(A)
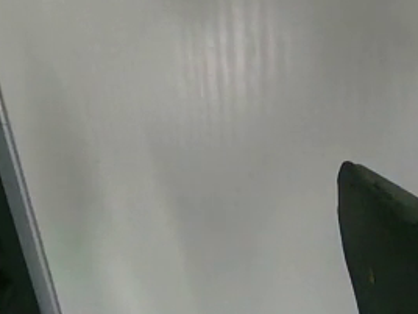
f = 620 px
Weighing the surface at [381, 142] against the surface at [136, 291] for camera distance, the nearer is the surface at [381, 142].
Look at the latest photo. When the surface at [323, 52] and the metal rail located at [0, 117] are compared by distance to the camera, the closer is the surface at [323, 52].
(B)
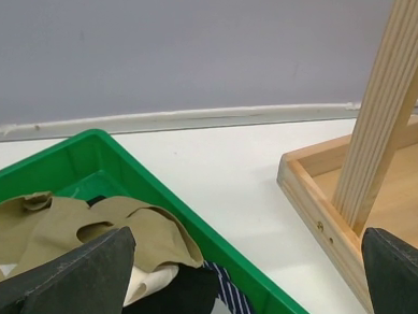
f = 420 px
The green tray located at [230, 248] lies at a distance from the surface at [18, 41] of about 15 inches.
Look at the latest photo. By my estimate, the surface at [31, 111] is 25 inches from the camera.
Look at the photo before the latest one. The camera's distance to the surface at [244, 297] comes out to 10 inches.
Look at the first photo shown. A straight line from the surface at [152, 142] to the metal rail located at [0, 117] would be 2 inches long.
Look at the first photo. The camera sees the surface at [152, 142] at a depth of 8 inches.
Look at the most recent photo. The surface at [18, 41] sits 23 inches from the camera.
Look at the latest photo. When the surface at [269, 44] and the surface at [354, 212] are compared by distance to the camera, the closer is the surface at [354, 212].
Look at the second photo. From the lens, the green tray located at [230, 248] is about 16 inches away.
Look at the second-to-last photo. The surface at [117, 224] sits 9 inches from the camera.
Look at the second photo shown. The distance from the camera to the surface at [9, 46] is 23 inches.
